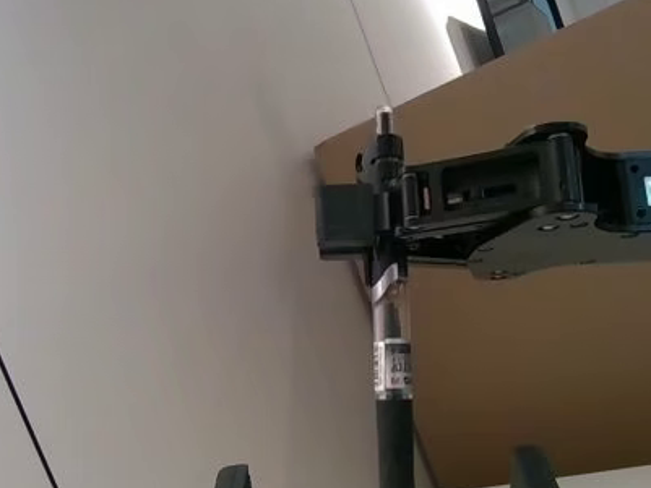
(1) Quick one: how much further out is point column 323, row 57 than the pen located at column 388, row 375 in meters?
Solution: 0.927 m
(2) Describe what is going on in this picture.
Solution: A black mechanical arm reaches in from the right, and its end is at a pen with a clear barrel. Behind them are a plain pale surface on the left and a flat brown panel on the right. The tips of two dark fingers show at the bottom edge, and there is a bright area near the top right.
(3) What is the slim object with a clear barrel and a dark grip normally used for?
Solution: Writing or drawing.
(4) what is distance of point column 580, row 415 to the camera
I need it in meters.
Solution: 0.805 m
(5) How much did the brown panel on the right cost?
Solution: The photo can't show its price.
